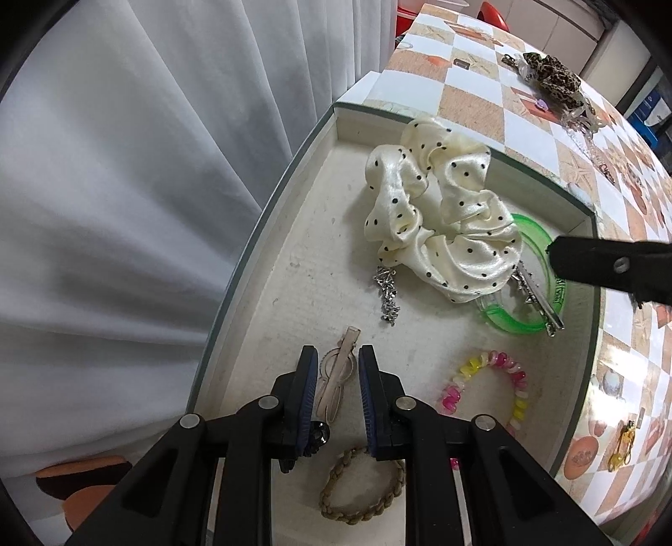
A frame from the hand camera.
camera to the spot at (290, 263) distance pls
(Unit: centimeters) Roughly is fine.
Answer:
It's roughly 15 centimeters from the lens.
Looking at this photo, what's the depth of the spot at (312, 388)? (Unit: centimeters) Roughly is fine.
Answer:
Somewhere near 9 centimeters.
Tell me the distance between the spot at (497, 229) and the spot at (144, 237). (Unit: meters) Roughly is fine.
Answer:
Somewhere around 0.38 meters.
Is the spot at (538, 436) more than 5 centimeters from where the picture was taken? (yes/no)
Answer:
Yes
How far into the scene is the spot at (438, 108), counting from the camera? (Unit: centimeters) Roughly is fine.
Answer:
Looks like 18 centimeters.
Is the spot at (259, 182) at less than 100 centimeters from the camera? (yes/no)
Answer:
Yes
